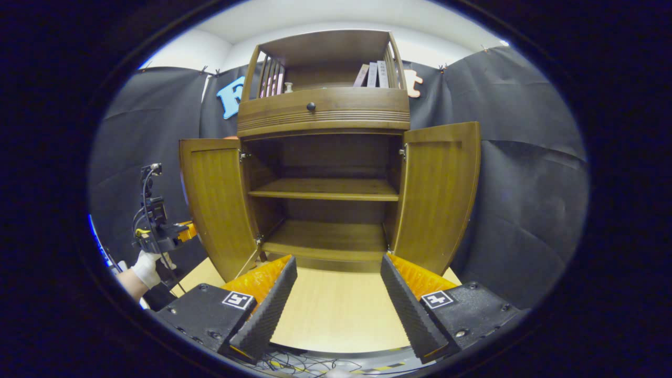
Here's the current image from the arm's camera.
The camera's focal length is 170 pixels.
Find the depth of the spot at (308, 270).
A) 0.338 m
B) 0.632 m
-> B
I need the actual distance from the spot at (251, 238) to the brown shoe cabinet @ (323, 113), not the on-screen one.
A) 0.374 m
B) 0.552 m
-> B
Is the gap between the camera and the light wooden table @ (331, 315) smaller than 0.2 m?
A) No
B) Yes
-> A
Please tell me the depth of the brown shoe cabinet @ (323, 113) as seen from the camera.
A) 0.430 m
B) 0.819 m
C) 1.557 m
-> A
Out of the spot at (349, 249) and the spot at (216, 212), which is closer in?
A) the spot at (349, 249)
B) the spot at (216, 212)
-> B
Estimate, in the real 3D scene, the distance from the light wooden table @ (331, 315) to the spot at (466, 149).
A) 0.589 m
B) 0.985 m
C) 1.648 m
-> A
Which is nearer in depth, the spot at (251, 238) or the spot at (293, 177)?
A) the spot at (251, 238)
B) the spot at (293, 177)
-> A
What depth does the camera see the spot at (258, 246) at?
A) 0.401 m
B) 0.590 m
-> B
